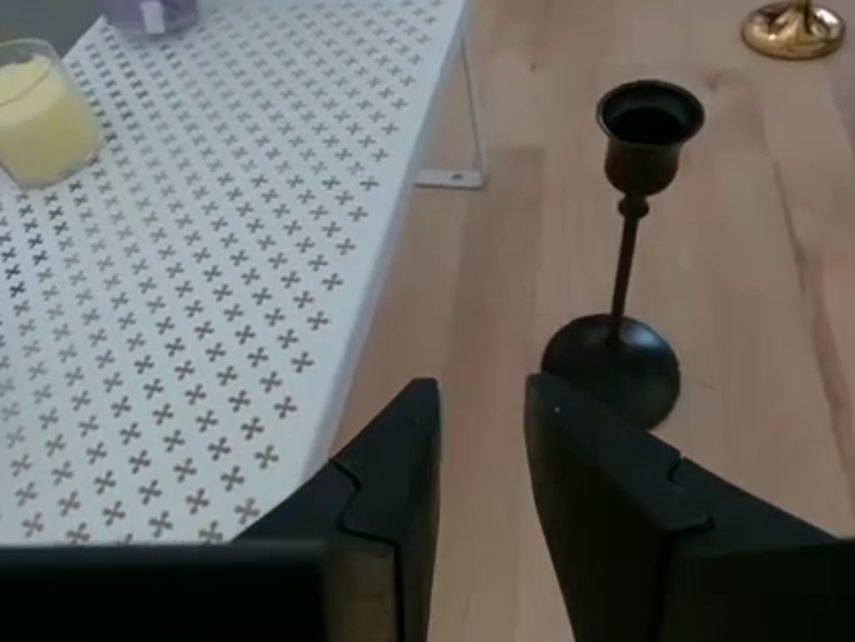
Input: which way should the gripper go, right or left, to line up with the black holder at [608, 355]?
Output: right
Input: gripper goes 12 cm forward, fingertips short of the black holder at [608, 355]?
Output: Yes.
